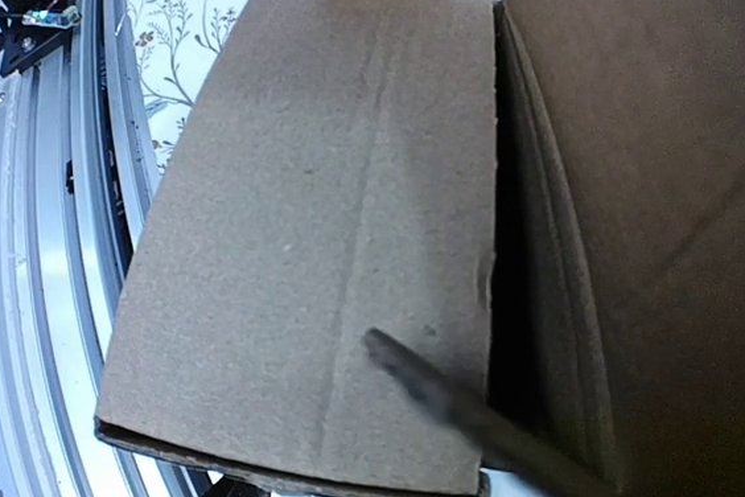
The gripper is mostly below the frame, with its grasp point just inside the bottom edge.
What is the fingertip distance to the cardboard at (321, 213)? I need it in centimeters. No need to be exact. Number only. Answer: 6
